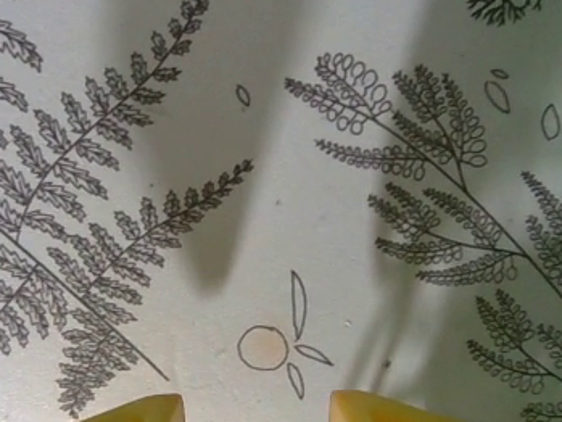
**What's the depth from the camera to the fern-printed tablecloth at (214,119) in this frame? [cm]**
9.1 cm.

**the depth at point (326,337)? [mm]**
Its depth is about 104 mm.

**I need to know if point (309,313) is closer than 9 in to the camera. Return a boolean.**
true

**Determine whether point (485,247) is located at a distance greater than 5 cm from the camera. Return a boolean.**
true

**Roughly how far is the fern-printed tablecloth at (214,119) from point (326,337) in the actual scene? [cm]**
It's about 4.0 cm.

